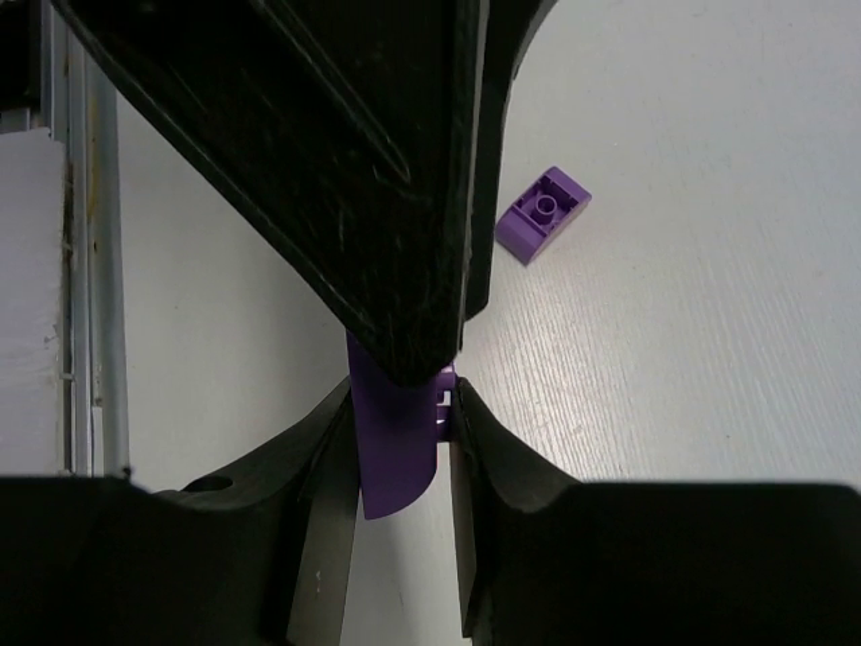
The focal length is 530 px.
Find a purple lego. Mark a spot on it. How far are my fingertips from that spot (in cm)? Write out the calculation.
Where the fingertips would meet: pixel (408, 389), depth ≈ 14.9 cm
Purple lego: pixel (554, 201), depth ≈ 33.4 cm
Forward = object depth − fingertip depth = 33.4 − 14.9 = 18.5 cm
Right of the fingertips ≈ 8.5 cm
Down from the fingertips ≈ -9.9 cm
Total distance = √(forward² + right² + down²) = √(18.5² + 8.5² + (-9.9)²) = 22.6 cm
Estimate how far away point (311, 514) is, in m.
0.075
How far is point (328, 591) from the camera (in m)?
0.092
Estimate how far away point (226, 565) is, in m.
0.053
